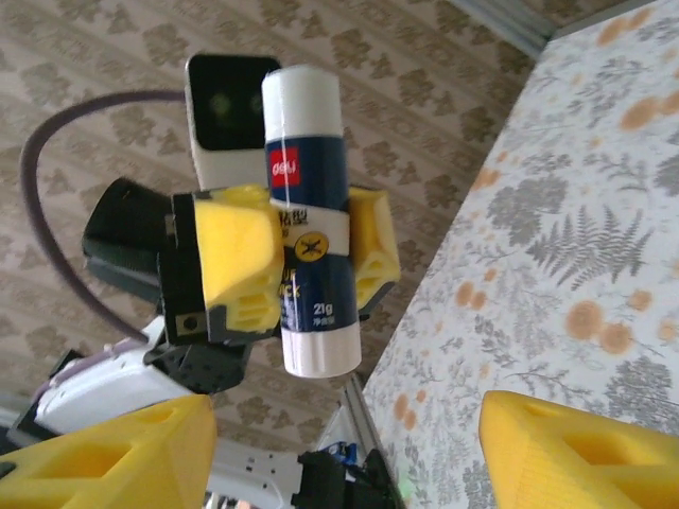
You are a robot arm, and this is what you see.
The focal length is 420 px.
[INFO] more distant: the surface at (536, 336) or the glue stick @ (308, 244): surface at (536, 336)
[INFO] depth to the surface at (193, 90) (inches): 6.8
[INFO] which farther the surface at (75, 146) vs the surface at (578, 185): surface at (75, 146)
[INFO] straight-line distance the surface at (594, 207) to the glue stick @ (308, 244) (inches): 17.5
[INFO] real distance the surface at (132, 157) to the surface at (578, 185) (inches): 26.6
